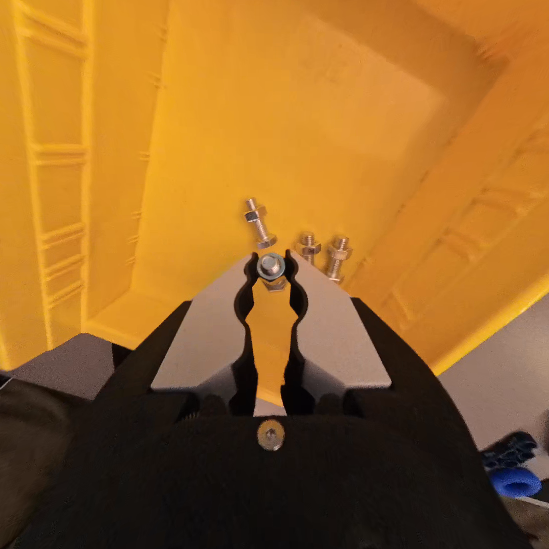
- Work out how far point 366,57 is from point 45,371. Give it in cm. Leave out the unit.
= 49.9
- Tell me the distance from the camera to point 160,374. Give it in cm. Leave out the unit.
= 6.7
- Distance of point 160,374 relative to point 33,475 (cm)? Leave out the unit.
= 39.8
- Point 45,371 is further than point 164,396 by how much (cm)? Leave out the unit.
= 26.5
- I'm trying to tell which is farther from the camera, point 318,227 or point 366,57.
= point 318,227
